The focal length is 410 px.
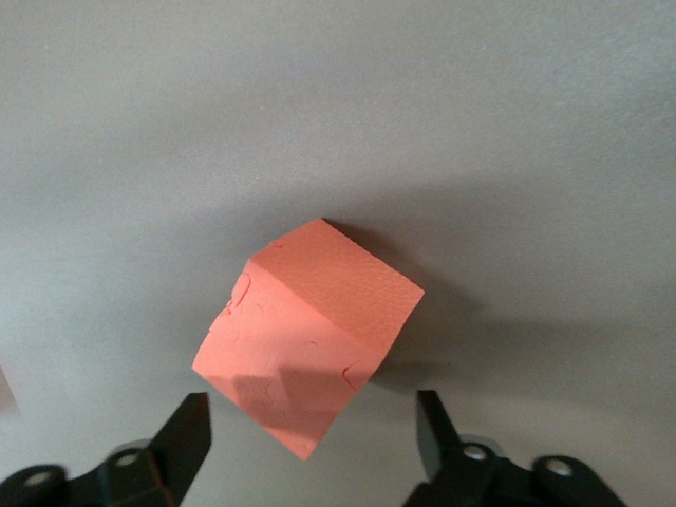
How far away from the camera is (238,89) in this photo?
0.641 ft

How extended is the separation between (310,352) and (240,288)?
0.035 metres

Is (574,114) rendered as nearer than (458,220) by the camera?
Yes

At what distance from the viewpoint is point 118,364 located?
294mm

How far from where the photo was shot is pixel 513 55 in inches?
5.77

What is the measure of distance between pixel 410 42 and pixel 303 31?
48mm

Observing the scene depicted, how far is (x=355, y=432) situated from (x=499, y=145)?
0.532 ft

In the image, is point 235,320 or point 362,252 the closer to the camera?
point 235,320

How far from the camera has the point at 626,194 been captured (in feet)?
0.481

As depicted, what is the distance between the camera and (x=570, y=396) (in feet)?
0.556

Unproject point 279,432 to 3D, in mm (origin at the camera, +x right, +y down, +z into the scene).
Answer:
(-24, 69, 159)

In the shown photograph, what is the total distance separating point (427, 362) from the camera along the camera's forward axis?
193 mm

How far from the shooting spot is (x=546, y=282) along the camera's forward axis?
162 mm

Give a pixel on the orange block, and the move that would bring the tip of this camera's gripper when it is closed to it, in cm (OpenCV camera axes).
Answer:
(317, 326), offset (0.3, -3.5, -2.3)

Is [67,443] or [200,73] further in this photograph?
[67,443]

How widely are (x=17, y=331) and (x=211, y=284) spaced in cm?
23.0

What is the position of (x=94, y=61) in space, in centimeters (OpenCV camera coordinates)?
(-13.9, -10.9, 22.8)

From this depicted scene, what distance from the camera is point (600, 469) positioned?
0.565 ft
